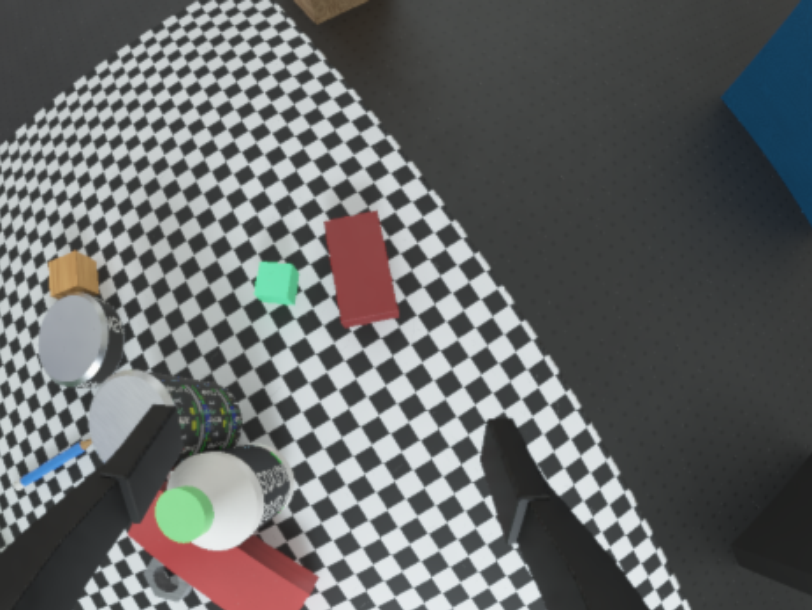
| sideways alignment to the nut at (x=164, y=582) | 0.162 m left |
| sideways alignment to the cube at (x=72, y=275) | 0.255 m left |
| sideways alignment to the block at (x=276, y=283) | 0.060 m left |
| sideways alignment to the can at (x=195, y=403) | 0.099 m left |
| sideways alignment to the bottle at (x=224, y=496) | 0.069 m left |
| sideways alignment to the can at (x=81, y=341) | 0.235 m left |
